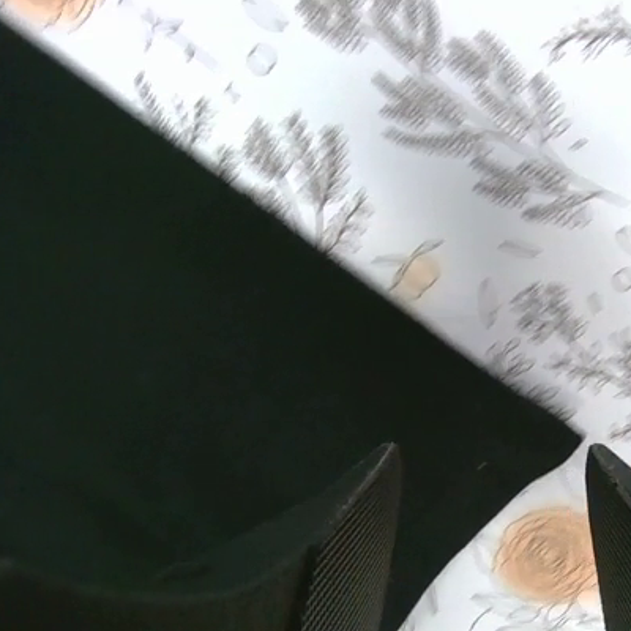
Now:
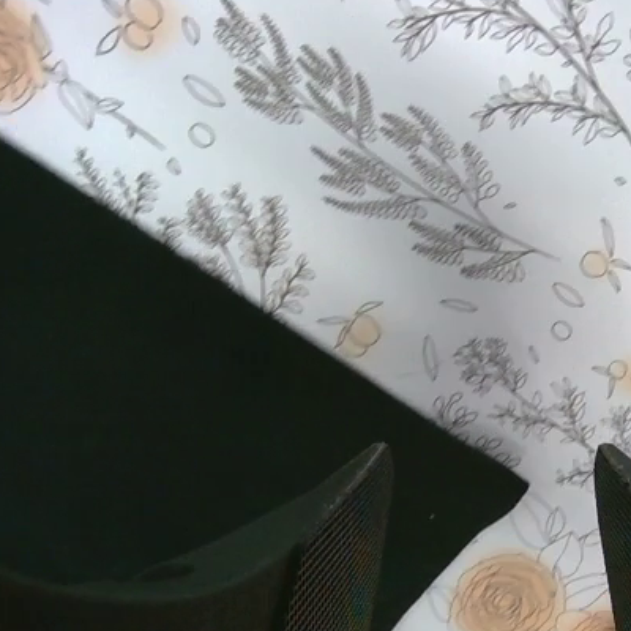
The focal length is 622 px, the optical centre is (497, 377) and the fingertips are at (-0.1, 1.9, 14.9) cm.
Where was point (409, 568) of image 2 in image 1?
[453, 519]
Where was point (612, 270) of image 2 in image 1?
out of view
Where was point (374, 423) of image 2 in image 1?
[426, 370]
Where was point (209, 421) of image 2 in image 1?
[260, 361]
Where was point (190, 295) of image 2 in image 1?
[244, 231]
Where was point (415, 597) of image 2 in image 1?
[460, 546]
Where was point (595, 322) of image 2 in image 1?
out of view
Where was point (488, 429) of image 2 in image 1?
[543, 379]
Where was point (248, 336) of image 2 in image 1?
[302, 275]
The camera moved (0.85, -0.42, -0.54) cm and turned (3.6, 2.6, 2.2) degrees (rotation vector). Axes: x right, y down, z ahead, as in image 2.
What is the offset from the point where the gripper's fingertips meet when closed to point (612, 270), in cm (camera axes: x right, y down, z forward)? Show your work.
Same point in image 1: out of view, so can't triangulate
Estimated depth ≈ 19.2 cm
Right of the camera = (x - centre x) × depth / focal length = (612 - 497) × 19.2 / 622 = 3.5 cm
Down from the camera = (y - centre y) × depth / focal length = (270 - 377) × 19.2 / 622 = -3.3 cm
Offset = (right, down, depth) - fingertips = (3.5, -3.3, 19.2) - (-0.1, 1.9, 14.9) = (3.6, -5.2, 4.3) cm
Between the fingers? no
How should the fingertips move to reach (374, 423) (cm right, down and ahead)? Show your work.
Same point in image 1: (426, 370)
Lens distortion: small
Without the rotation = (426, 370) rotated by (-3.6, -2.6, -2.2) degrees = (398, 412)
Shift in x = 398 - 374 = 24 px
Pixels from centre = 398 - 497 = -99 px
Depth = (focal length × move right - pixels from centre × move ahead) / shift = (622 × 0.85 - (-99) × (-0.54)) / 24 = (528.7 - 53.46) / 24 = 475.24 / 24 = 19.8 cm
Right of the camera = (x - centre x) × depth / focal length = (374 - 497) × 19.8 / 622 = -3.9 cm
Down from the camera = (y - centre y) × depth / focal length = (423 - 377) × 19.8 / 622 = 1.5 cm
Offset = (right, down, depth) - fingertips = (-3.9, 1.5, 19.8) - (-0.1, 1.9, 14.9) = (-3.8, -0.4, 4.9) cm
Between the fingers? no
